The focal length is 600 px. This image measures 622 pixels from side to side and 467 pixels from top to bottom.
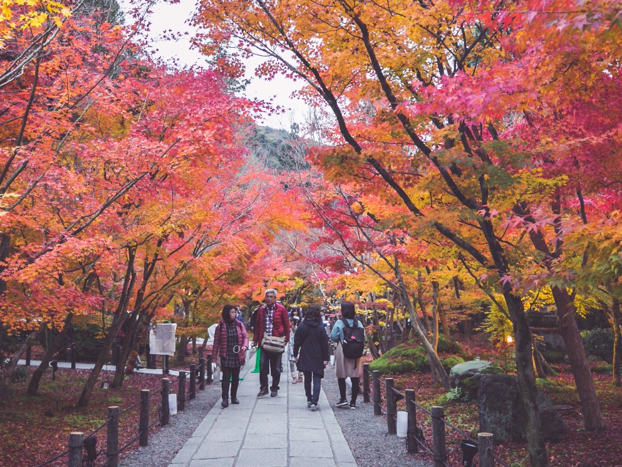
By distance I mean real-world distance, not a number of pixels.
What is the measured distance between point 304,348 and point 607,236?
7252 mm

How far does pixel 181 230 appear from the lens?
10694 millimetres

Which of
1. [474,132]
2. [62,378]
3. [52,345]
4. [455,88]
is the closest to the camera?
[455,88]

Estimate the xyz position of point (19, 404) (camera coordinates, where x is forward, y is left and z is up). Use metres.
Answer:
(12.11, 6.00, -3.48)

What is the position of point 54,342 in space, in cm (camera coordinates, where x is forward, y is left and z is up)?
(1210, 529, -222)

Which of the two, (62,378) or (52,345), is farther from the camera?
(62,378)

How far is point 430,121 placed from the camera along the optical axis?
657cm

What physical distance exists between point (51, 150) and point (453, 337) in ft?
59.0

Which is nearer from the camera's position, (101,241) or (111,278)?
(101,241)

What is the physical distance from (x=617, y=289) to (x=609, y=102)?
1.87 m

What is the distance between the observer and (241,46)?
266 inches

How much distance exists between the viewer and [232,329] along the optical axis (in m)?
11.2

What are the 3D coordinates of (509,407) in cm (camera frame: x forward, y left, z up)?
(874, -271, -237)

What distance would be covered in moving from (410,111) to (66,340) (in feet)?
58.6

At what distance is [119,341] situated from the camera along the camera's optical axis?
19.3 metres

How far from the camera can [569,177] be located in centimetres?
679

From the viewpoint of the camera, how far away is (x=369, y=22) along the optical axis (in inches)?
238

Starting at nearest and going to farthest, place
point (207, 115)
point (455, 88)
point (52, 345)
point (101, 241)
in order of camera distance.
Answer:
point (455, 88) < point (101, 241) < point (207, 115) < point (52, 345)

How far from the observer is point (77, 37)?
26.4 ft

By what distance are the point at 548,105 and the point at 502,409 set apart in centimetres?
470

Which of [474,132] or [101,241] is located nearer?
[474,132]

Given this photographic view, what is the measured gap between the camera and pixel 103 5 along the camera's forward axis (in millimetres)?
8428

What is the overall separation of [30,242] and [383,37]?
6.81m
